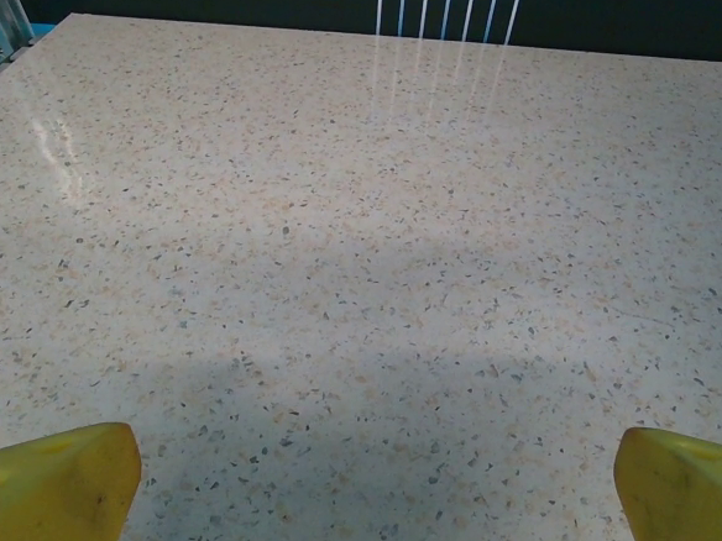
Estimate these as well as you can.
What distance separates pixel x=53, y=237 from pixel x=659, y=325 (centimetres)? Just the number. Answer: 28.7
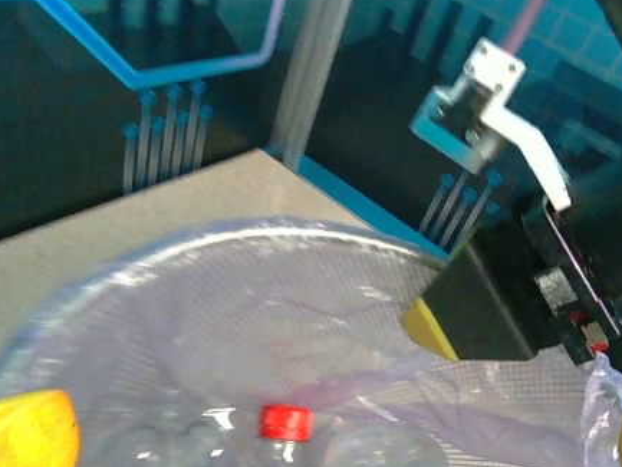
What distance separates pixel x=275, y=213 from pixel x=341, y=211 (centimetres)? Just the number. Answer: 9.7
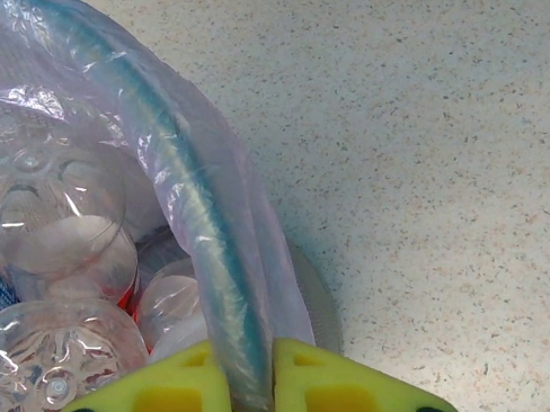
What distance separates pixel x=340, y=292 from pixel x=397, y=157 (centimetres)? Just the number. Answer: 11.8
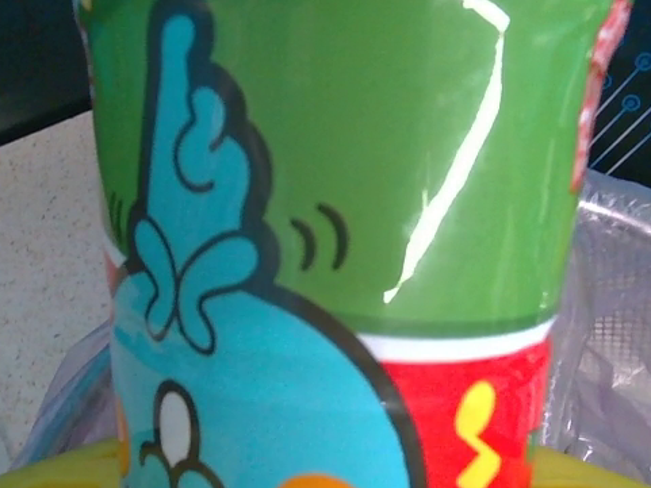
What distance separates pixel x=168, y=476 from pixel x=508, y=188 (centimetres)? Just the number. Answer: 4.4
